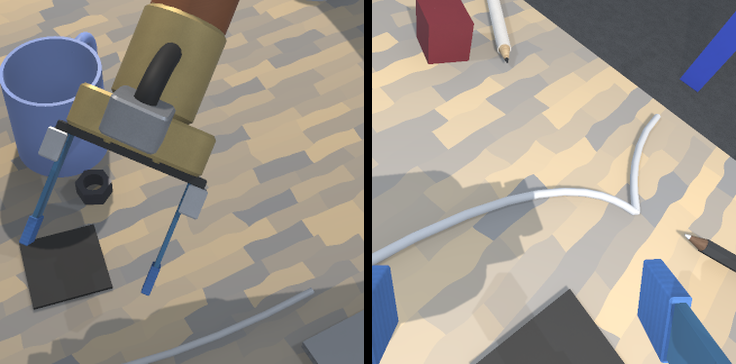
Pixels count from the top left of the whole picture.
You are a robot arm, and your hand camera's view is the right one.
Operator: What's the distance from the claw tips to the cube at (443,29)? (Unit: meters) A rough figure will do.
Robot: 0.18 meters
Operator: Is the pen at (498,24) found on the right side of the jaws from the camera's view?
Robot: no
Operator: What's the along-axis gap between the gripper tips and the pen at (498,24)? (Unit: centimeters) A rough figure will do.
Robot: 20 centimeters
